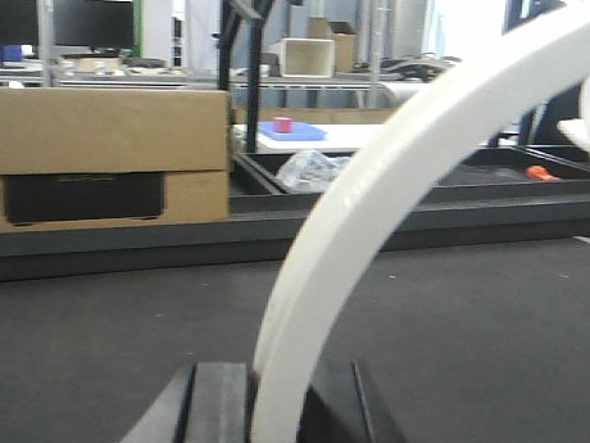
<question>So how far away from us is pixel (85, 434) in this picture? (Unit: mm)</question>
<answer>616 mm.</answer>
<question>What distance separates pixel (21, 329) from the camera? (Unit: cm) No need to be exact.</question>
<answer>Roughly 81 cm.</answer>
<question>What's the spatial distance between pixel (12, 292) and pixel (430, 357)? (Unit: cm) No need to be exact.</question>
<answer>roughly 59 cm</answer>
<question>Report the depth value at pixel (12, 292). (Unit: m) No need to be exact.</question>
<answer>It's roughly 0.91 m from the lens.</answer>
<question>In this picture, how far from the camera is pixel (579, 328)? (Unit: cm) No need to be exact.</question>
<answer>Close to 92 cm.</answer>
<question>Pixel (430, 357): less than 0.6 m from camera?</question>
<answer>No.</answer>
